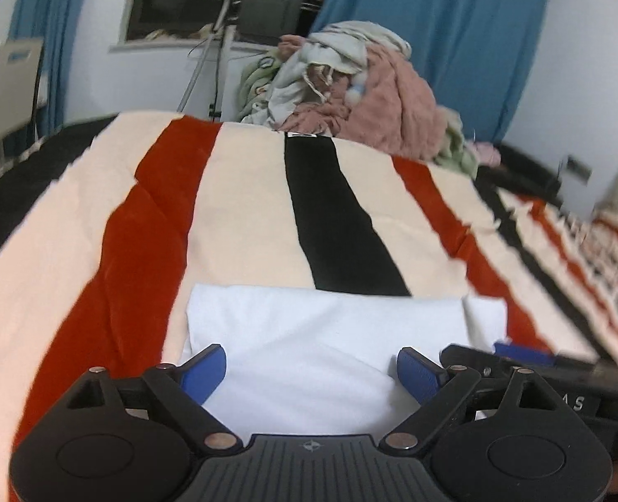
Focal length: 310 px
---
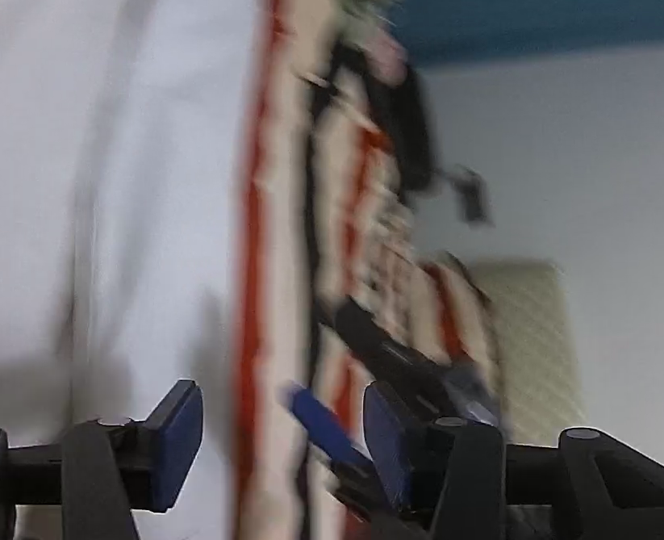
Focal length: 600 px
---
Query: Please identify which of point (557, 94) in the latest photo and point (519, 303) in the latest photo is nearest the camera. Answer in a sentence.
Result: The nearer to the camera, of point (557, 94) in the latest photo and point (519, 303) in the latest photo, is point (519, 303) in the latest photo.
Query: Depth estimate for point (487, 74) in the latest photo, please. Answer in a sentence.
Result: Point (487, 74) in the latest photo appears at a camera distance of 2.191 m.
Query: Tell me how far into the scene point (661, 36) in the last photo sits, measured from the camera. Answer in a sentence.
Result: The distance between the camera and point (661, 36) in the last photo comes out to 2.053 m.
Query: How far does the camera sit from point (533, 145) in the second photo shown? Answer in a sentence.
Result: The image puts point (533, 145) in the second photo shown at a depth of 1.996 m.
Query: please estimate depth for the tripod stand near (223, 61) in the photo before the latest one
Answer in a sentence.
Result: The depth of the tripod stand near (223, 61) in the photo before the latest one is 1.060 m.
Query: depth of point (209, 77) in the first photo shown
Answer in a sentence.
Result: Seen from the camera, point (209, 77) in the first photo shown lies at a depth of 1.177 m.
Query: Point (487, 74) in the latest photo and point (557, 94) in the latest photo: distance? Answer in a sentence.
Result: The vector from point (487, 74) in the latest photo to point (557, 94) in the latest photo has a length of 0.284 m.
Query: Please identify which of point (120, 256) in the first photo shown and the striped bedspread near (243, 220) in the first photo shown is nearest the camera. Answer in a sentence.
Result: When point (120, 256) in the first photo shown and the striped bedspread near (243, 220) in the first photo shown are compared by distance to the camera, the closer is point (120, 256) in the first photo shown.
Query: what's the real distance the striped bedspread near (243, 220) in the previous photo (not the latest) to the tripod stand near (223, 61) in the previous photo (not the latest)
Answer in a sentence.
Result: distance from the striped bedspread near (243, 220) in the previous photo (not the latest) to the tripod stand near (223, 61) in the previous photo (not the latest) is roughly 1.094 m
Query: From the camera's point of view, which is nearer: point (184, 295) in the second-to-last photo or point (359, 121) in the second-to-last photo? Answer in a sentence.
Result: Point (184, 295) in the second-to-last photo and point (359, 121) in the second-to-last photo differ in depth, and the closer of them is point (184, 295) in the second-to-last photo.
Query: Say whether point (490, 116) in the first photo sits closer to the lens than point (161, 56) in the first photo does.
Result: No
